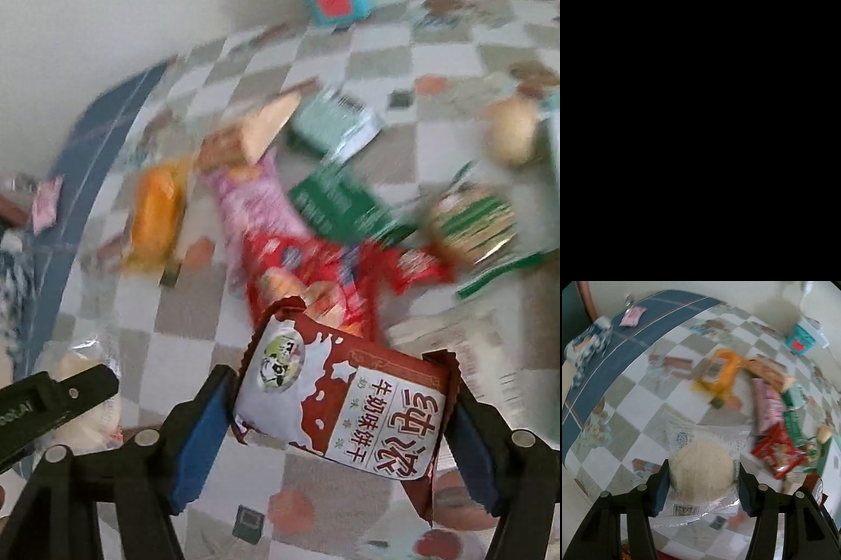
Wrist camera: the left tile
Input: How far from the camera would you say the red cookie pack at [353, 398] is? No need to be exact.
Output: ~9 cm.
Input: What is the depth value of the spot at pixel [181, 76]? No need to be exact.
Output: ~43 cm.
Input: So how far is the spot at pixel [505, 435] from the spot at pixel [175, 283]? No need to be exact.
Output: ~26 cm.
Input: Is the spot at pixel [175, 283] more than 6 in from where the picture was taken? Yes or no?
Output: Yes.
